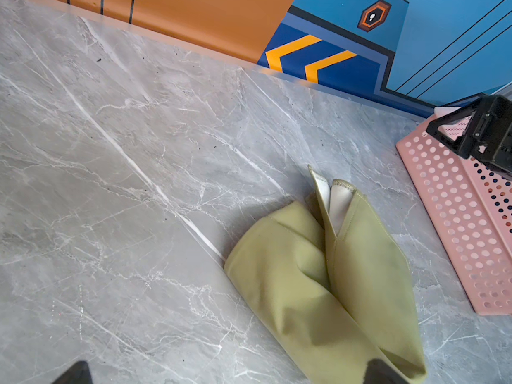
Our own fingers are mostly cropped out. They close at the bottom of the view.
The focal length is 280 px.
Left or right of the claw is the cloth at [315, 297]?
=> right
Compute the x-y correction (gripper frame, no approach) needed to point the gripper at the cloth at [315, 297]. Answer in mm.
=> right by 85 mm, then down by 106 mm
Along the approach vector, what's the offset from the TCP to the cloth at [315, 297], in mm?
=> around 155 mm
